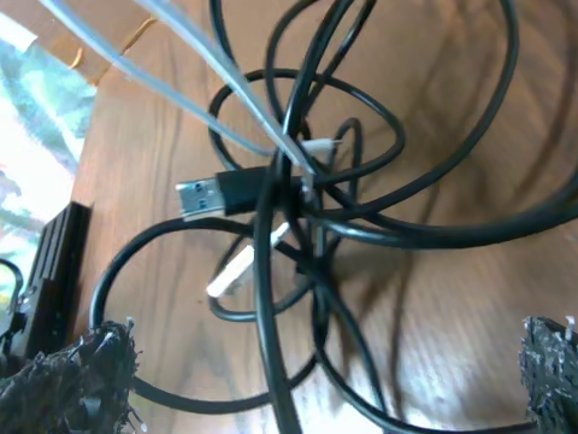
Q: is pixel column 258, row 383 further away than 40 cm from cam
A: no
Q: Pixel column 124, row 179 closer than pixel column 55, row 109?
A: yes
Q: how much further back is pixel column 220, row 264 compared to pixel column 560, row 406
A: 19.0 cm
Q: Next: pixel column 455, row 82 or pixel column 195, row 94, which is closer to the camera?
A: pixel column 455, row 82
